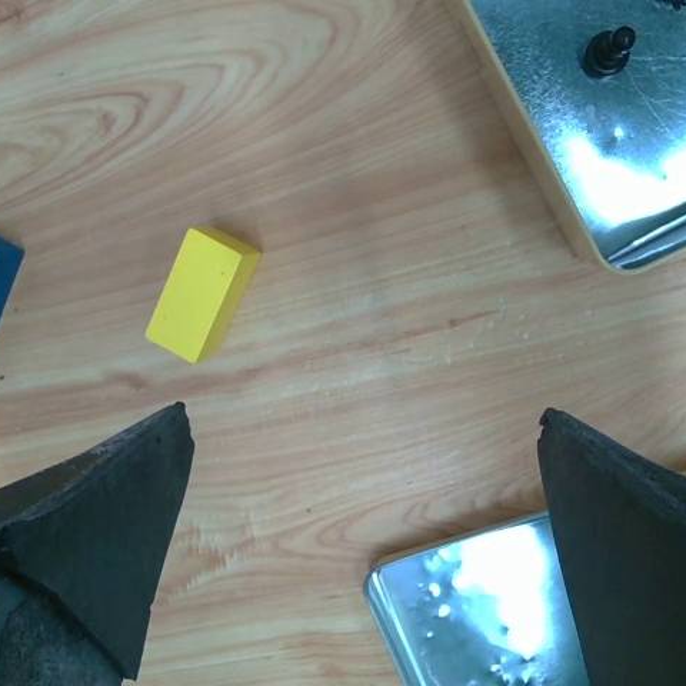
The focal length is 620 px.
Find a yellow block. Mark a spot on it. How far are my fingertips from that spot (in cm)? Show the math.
Where the fingertips would meet: at (364, 421), depth ~ 14.9 cm
Yellow block: at (217, 260), depth ~ 24.2 cm
Forward = object depth - fingertip depth = 24.2 - 14.9 = 9.3 cm
Right of the fingertips ~ -5.8 cm
Down from the fingertips ~ -5.2 cm
Straight-line distance = sqrt(forward**2 + right**2 + down**2) = sqrt(9.3**2 + (-5.8)**2 + (-5.2)**2) = 12.1 cm
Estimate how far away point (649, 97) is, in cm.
22.8
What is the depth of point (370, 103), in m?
0.246
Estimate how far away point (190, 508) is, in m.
0.295
